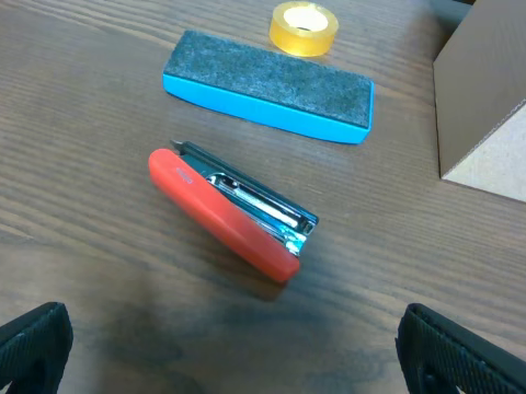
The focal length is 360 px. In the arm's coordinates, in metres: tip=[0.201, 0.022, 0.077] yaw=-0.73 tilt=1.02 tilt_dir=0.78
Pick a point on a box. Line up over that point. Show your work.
Box: at (507, 60)
Spot straight below the gripper: (207, 366)
Error right in the image ≈ 0.164 m
Error up in the image ≈ 0.159 m
Image right, in the arm's axes = (cos(yaw), sin(yaw)) = (cos(-0.73), sin(-0.73)) = (0.745, -0.667)
Image up, in the arm's axes = (-sin(yaw), cos(yaw)) = (0.667, 0.745)
Move = error right × image right + error up × image up = 0.164 × (0.745, -0.667) + 0.159 × (0.667, 0.745) = (0.228, 0.009) m
Goal = tip + move = (0.201, 0.022) + (0.228, 0.009) = (0.429, 0.031) m
Length of the move = √(0.228² + 0.009²) = 0.228 m
Lined up before the move (within 0.02 m)? 0.228 ≥ 0.02, so no
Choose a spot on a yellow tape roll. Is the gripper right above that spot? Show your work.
Yellow tape roll: at (306, 23)
Spot straight below the gripper: (207, 366)
Error right in the image ≈ 0.070 m
Error up in the image ≈ 0.265 m
Image right, in the arm's axes = (cos(yaw), sin(yaw)) = (cos(-0.73), sin(-0.73)) = (0.745, -0.667)
Image up, in the arm's axes = (-sin(yaw), cos(yaw)) = (0.667, 0.745)
Move = error right × image right + error up × image up = 0.070 × (0.745, -0.667) + 0.265 × (0.667, 0.745) = (0.229, 0.151) m
Goal = tip + move = (0.201, 0.022) + (0.229, 0.151) = (0.430, 0.173) m
Length of the move = √(0.229² + 0.151²) = 0.274 m
Lined up (within 0.02 m)? 0.274 ≥ 0.02, so no
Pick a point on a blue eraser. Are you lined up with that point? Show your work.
Blue eraser: at (286, 92)
Spot straight below the gripper: (207, 366)
Error right in the image ≈ 0.043 m
Error up in the image ≈ 0.166 m
Image right, in the arm's axes = (cos(yaw), sin(yaw)) = (cos(-0.73), sin(-0.73)) = (0.745, -0.667)
Image up, in the arm's axes = (-sin(yaw), cos(yaw)) = (0.667, 0.745)
Move = error right × image right + error up × image up = 0.043 × (0.745, -0.667) + 0.166 × (0.667, 0.745) = (0.143, 0.095) m
Goal = tip + move = (0.201, 0.022) + (0.143, 0.095) = (0.344, 0.117) m
Length of the move = √(0.143² + 0.095²) = 0.172 m
Lined up (within 0.02 m)? 0.172 ≥ 0.02, so no
